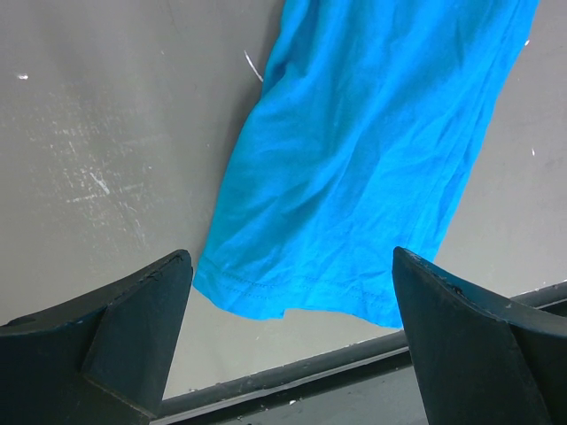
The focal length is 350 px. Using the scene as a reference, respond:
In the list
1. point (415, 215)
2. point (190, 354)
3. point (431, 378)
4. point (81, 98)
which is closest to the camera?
point (431, 378)

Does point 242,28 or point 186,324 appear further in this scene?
point 186,324

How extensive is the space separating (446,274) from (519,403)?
0.047m

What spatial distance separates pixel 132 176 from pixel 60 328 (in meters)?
0.139

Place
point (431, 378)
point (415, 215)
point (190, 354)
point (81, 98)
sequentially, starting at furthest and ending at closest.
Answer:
point (190, 354) > point (415, 215) > point (81, 98) > point (431, 378)

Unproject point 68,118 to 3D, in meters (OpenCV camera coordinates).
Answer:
(-0.113, -0.049, 0.176)

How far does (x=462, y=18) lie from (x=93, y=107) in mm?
196

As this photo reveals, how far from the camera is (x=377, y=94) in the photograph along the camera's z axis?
17.4cm

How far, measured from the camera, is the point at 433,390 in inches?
4.14

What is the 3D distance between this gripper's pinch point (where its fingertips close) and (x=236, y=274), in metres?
0.053

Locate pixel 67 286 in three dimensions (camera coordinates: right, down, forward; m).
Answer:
(-0.134, 0.045, 0.209)

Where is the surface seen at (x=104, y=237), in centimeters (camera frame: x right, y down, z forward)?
(-10.8, 1.4, 20.2)

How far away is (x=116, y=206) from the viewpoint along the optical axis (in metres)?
0.197

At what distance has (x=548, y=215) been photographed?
262 millimetres

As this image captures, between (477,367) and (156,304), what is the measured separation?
3.64 inches

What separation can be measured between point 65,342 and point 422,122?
7.50 inches

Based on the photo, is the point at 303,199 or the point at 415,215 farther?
the point at 415,215

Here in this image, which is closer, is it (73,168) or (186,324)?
(73,168)

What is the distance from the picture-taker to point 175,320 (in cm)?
12.9

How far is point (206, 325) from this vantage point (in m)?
0.239

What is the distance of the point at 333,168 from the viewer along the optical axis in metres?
0.186

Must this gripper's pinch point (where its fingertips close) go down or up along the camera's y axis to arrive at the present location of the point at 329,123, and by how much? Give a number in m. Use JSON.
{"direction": "up", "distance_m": 0.066}

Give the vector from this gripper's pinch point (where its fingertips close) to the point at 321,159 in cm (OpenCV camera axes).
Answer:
(1.6, -4.7, 3.3)

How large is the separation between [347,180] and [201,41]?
0.357 feet

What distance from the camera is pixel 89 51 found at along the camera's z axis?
0.547 feet

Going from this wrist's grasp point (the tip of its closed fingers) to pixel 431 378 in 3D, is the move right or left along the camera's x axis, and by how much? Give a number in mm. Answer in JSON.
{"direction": "right", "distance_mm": 44}

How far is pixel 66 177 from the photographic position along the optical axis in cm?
18.6
